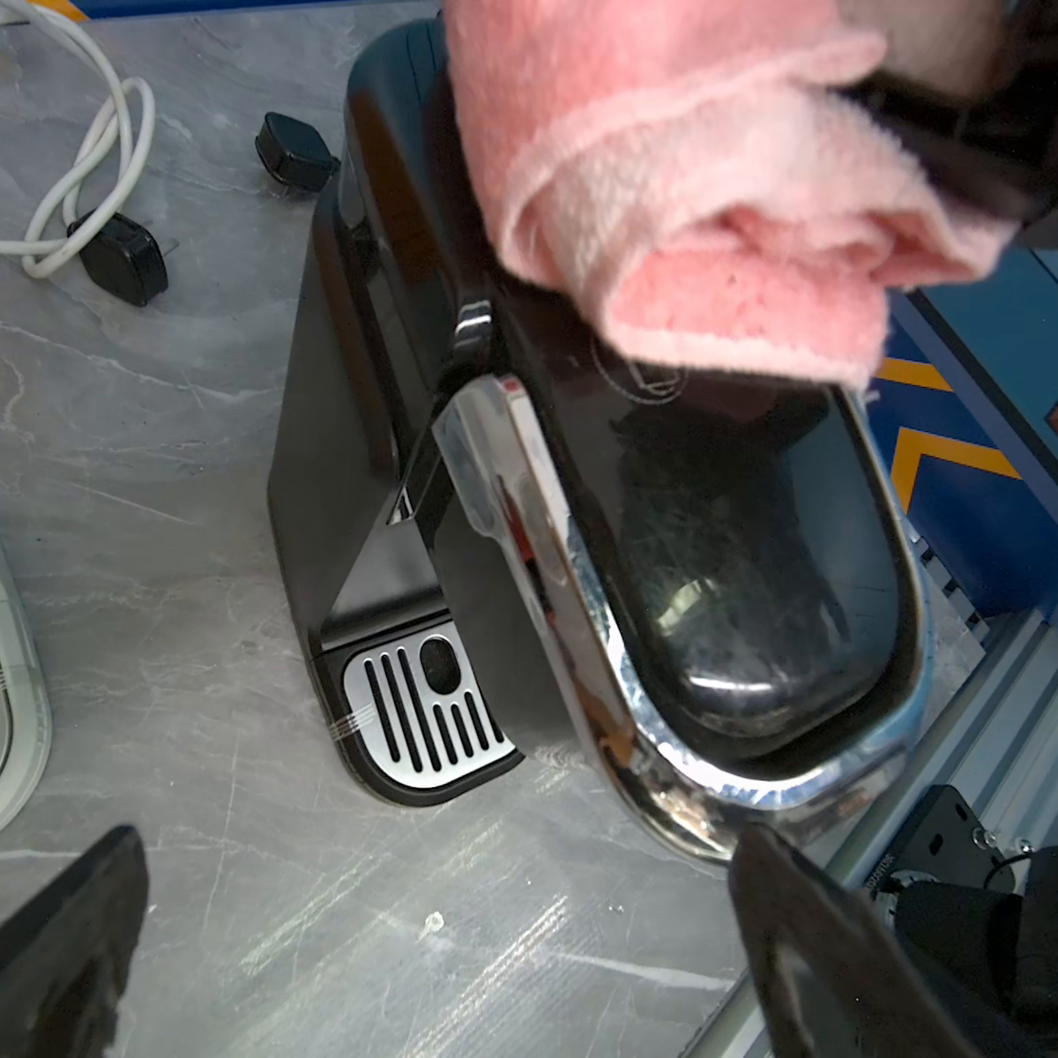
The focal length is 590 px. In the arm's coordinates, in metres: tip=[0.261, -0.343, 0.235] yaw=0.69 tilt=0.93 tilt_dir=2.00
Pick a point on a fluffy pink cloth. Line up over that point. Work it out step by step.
Fluffy pink cloth: pixel (687, 189)
Spot straight below the gripper: (297, 821)
Error right in the picture ≈ 0.021 m
Error up in the picture ≈ 0.085 m
Picture right, in the arm's axes = (cos(yaw), sin(yaw)) = (cos(0.69), sin(0.69)) = (0.771, 0.637)
Picture up, in the arm's axes = (-sin(yaw), cos(yaw)) = (-0.637, 0.771)
Move = error right × picture right + error up × picture up = 0.021 × (0.771, 0.637) + 0.085 × (-0.637, 0.771) = (-0.038, 0.079) m
Goal = tip + move = (0.261, -0.343) + (-0.038, 0.079) = (0.223, -0.264) m
Length of the move = √((-0.038)² + 0.079²) = 0.088 m
Lined up to begin with (within 0.02 m)? 0.088 ≥ 0.02, so no
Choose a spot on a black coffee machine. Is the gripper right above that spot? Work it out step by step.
Black coffee machine: pixel (593, 545)
Spot straight below the gripper: (297, 821)
Error right in the picture ≈ 0.025 m
Error up in the picture ≈ 0.047 m
Picture right, in the arm's axes = (cos(yaw), sin(yaw)) = (cos(0.69), sin(0.69)) = (0.771, 0.637)
Picture up, in the arm's axes = (-sin(yaw), cos(yaw)) = (-0.637, 0.771)
Move = error right × picture right + error up × picture up = 0.025 × (0.771, 0.637) + 0.047 × (-0.637, 0.771) = (-0.011, 0.052) m
Goal = tip + move = (0.261, -0.343) + (-0.011, 0.052) = (0.250, -0.291) m
Length of the move = √((-0.011)² + 0.052²) = 0.053 m
Lined up (within 0.02 m)? 0.053 ≥ 0.02, so no
